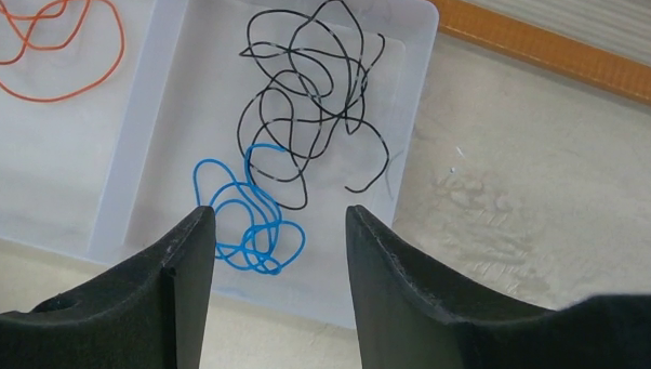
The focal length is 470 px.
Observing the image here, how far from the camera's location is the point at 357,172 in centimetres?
29.3

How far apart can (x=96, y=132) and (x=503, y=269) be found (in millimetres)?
266

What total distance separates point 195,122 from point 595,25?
26.3 cm

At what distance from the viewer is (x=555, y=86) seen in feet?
1.01

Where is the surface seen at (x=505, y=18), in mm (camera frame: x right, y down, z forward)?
(107, -99, 285)

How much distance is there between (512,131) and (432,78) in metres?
0.06

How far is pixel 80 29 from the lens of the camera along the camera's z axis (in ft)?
0.91

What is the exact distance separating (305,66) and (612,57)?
18.3 centimetres

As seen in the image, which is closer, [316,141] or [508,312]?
[508,312]

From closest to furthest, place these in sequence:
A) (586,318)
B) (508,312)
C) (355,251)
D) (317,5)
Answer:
(586,318) → (508,312) → (355,251) → (317,5)

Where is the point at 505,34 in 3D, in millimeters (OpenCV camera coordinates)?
(106, -89, 284)

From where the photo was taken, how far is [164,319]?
0.274ft

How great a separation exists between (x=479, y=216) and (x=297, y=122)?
0.13 metres

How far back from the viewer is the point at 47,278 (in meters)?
0.28

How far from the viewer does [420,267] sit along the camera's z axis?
0.10 metres

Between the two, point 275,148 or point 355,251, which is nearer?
point 355,251

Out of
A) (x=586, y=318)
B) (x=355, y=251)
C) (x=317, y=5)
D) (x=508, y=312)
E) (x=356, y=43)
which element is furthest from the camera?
(x=356, y=43)

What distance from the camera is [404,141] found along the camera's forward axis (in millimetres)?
244

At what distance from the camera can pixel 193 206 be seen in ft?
0.92

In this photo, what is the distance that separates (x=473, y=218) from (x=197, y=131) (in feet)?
0.59

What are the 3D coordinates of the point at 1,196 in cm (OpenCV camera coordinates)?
(-20.0, 0.8, 27.3)

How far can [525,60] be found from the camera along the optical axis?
0.29m

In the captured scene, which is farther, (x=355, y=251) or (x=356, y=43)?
(x=356, y=43)
